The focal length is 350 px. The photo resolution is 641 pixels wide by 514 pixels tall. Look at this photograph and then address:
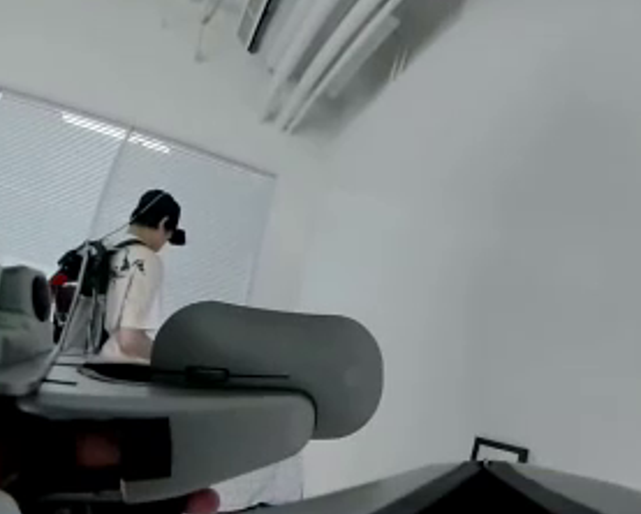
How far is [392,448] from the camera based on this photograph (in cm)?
103.0

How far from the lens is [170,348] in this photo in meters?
0.139

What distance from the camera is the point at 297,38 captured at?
2.005 m

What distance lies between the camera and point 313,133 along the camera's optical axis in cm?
291.2

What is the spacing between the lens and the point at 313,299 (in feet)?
6.930

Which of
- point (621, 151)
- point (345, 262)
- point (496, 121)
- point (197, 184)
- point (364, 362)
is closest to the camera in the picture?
point (364, 362)

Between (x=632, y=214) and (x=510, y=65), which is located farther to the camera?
(x=510, y=65)

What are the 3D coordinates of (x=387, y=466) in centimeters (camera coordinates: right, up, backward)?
(16.9, -68.3, -103.6)

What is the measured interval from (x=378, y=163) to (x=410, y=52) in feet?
2.367

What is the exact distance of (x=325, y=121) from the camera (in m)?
2.949

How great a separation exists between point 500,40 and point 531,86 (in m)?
0.358

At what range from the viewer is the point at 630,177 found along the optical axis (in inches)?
18.98

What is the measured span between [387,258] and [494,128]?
2.055 ft

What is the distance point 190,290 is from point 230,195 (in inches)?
27.22

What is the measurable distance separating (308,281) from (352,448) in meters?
1.176

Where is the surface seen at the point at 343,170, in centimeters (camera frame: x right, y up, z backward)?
(12.4, 53.3, -222.1)

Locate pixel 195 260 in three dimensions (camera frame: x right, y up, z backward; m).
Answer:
(-0.831, -0.015, -2.511)

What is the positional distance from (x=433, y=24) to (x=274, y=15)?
957mm

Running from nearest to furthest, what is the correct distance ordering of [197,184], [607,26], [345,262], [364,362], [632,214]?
[364,362] → [632,214] → [607,26] → [345,262] → [197,184]

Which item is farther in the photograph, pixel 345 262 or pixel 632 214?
pixel 345 262

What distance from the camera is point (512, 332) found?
68.4 cm

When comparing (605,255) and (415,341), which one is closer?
(605,255)

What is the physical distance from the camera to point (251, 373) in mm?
140
